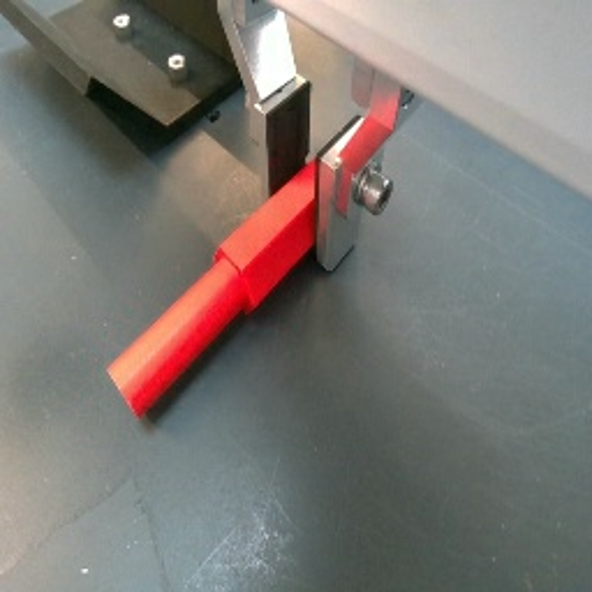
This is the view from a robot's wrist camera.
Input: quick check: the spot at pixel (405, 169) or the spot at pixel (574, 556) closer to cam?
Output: The spot at pixel (574, 556)
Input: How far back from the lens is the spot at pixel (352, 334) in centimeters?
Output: 13.1 cm
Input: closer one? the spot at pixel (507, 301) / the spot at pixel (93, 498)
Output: The spot at pixel (93, 498)
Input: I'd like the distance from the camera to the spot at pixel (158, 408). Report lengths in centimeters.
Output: 11.9 cm
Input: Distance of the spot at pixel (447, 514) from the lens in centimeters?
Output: 10.5 cm
